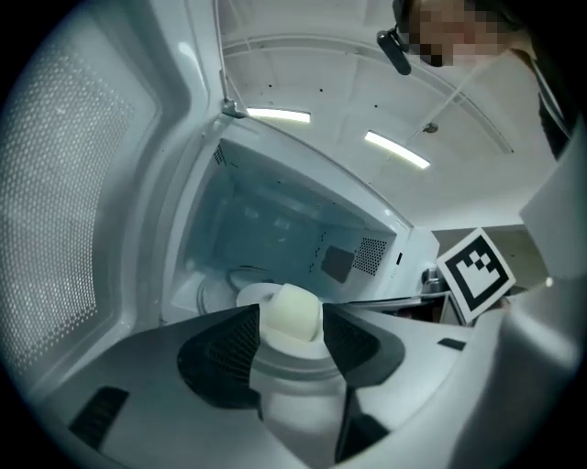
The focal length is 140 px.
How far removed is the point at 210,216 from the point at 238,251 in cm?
14.2

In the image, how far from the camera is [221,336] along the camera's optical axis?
4.9 cm

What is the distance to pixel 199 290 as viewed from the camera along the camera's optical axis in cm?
14.7

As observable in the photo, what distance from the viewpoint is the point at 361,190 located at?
0.161 meters

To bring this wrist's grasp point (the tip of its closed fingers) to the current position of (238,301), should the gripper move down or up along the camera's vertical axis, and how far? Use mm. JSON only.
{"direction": "down", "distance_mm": 25}

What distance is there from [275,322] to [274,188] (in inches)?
10.10

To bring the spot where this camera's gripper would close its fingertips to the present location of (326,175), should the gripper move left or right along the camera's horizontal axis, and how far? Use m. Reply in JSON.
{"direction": "right", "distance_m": 0.030}

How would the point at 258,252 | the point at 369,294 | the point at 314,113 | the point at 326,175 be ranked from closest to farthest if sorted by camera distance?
the point at 326,175 → the point at 369,294 → the point at 258,252 → the point at 314,113

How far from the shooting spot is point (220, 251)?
0.339 meters

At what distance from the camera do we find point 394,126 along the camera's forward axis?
73.92 inches

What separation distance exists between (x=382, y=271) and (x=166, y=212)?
28.4 centimetres

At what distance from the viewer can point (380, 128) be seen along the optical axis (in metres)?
2.105

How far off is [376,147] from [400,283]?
352.4 cm

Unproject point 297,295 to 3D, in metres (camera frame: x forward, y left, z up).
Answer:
(0.155, -0.006, -0.071)

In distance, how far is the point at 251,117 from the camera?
0.110 metres

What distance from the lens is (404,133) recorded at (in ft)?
6.132

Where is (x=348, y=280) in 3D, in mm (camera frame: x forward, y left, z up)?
(264, -113, -94)

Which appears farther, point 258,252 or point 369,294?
point 258,252

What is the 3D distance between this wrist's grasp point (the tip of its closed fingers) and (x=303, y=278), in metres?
0.318

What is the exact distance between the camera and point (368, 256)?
0.785 feet

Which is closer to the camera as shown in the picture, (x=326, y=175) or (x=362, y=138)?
(x=326, y=175)

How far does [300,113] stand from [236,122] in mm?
2714

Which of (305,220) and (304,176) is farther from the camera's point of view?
(305,220)

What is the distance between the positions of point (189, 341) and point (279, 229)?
1.176 ft

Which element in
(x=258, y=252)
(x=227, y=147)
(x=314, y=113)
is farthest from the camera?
(x=314, y=113)

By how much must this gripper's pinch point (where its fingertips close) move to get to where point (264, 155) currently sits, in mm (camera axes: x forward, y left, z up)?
(12, 35, 131)

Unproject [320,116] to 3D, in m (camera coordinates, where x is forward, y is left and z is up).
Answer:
(2.452, -0.612, 2.598)
